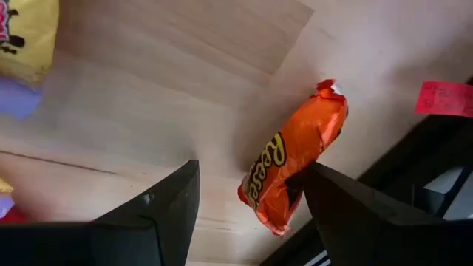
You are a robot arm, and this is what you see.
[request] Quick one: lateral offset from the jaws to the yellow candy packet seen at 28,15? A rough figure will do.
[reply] 6 cm to the left or so.
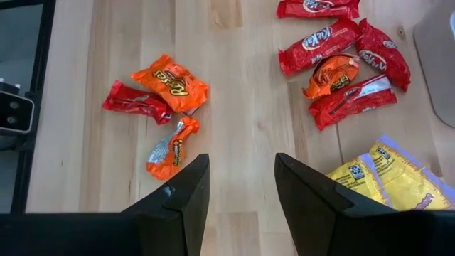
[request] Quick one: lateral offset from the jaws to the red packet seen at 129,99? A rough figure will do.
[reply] 12 cm to the left or so.
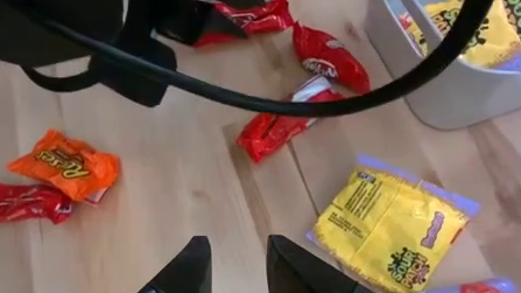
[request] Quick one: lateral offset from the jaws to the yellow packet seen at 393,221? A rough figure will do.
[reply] 10 cm to the right or so.
